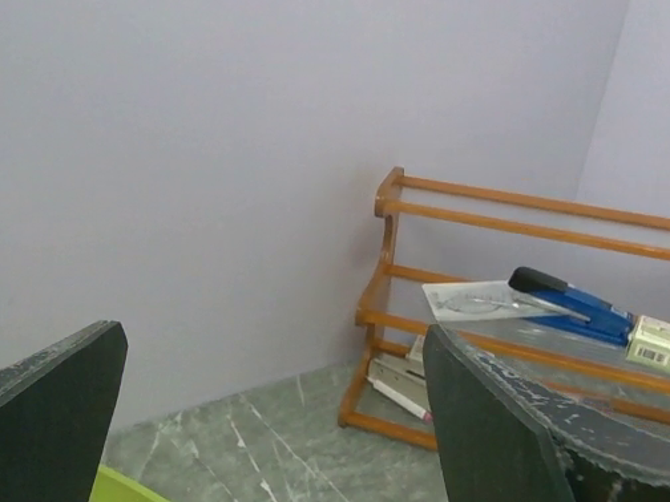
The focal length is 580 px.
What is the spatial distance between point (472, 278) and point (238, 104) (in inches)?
17.12

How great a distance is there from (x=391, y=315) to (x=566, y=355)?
20.5 centimetres

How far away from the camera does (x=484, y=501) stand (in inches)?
4.08

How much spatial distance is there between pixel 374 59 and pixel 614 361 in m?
0.449

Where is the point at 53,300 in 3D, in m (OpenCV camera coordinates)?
(-0.311, 0.055, 0.612)

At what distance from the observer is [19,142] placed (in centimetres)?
53.2

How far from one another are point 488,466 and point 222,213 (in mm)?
602

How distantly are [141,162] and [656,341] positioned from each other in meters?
0.597

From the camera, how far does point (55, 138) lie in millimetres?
547

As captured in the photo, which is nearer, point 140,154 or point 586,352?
point 140,154

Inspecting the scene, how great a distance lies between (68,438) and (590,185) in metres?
1.000

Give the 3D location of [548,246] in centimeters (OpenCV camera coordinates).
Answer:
(30.4, -0.6, 84.5)

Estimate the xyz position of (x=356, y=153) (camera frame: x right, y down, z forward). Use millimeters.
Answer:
(26, -124, 739)

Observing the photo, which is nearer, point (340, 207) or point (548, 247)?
point (340, 207)

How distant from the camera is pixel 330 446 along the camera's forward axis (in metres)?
0.725

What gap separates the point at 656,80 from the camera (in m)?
0.860

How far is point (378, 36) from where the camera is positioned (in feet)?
2.248

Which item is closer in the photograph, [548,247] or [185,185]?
[185,185]

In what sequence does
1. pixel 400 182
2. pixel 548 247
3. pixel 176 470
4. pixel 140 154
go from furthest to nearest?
pixel 548 247, pixel 400 182, pixel 176 470, pixel 140 154

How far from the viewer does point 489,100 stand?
0.817m

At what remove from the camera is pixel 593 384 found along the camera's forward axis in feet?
2.823

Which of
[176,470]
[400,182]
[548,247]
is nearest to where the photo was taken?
[176,470]

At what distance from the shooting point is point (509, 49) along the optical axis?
0.797 m
